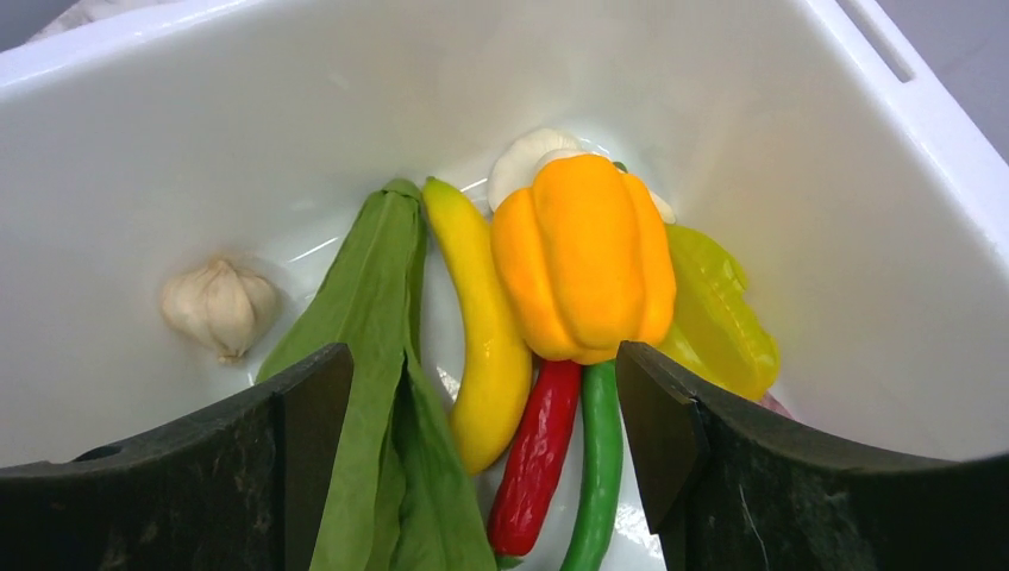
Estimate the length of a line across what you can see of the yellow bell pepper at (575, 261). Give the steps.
Physical size ≈ 7.3 cm
Edges: (504, 285), (664, 232)
Apparent size = √((664 - 504)² + (285 - 232)²) = 169 px
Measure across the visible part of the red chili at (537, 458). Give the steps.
Physical size ≈ 2.5 cm
Edges: (510, 450), (561, 466)
Apparent size = √((561 - 510)² + (466 - 450)²) = 53 px
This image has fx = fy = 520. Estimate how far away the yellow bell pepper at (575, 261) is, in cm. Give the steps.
Depth = focal length · physical size / apparent size = 520 · 7.3 / 169 = 22.5 cm
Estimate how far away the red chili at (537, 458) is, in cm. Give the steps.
Depth = focal length · physical size / apparent size = 520 · 2.5 / 53 = 24.5 cm
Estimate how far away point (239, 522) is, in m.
0.086
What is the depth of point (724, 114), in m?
0.217
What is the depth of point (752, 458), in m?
0.071
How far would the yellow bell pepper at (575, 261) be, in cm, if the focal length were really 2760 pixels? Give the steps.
Depth = focal length · physical size / apparent size = 2760 · 7.3 / 169 = 119.2 cm
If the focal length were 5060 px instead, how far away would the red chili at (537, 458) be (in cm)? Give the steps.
Depth = focal length · physical size / apparent size = 5060 · 2.5 / 53 = 238.7 cm
